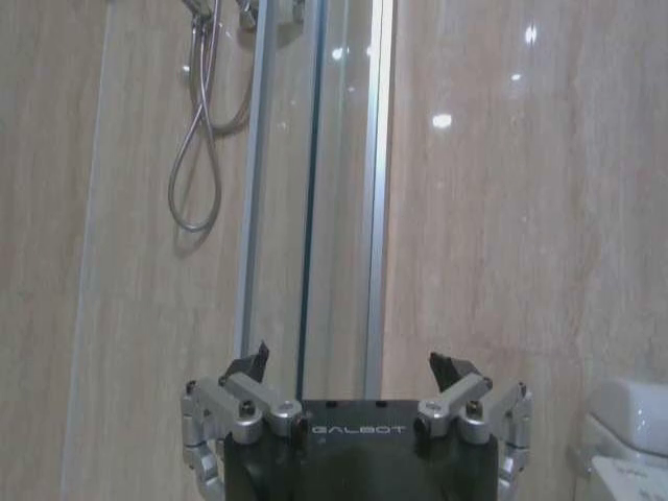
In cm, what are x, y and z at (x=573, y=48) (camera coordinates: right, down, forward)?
(51.3, -33.5, 72.9)

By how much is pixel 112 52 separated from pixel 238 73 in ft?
1.54

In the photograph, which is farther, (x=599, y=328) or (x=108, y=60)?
(x=108, y=60)

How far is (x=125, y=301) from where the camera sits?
929 mm

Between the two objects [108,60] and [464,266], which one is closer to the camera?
[464,266]

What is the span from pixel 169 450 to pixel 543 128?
1.04m

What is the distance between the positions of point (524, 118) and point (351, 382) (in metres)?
0.57

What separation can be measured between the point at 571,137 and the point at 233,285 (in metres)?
0.80

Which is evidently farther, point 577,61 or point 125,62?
point 125,62

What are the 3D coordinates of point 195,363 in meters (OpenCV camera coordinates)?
(-0.359, 0.208, 0.856)

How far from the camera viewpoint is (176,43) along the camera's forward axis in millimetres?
998

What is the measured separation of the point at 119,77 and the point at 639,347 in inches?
55.37

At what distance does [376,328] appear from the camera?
0.74 meters

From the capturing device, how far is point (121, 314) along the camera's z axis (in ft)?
3.04

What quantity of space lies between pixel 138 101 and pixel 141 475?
31.04 inches

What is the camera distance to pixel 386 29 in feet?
2.50

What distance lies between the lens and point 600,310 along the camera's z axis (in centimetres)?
63.9

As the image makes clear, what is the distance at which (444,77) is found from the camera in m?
0.79

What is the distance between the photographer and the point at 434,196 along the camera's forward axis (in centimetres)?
76.1

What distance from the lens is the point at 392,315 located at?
755 millimetres

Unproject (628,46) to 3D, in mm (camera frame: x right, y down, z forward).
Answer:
(609, -325, 703)
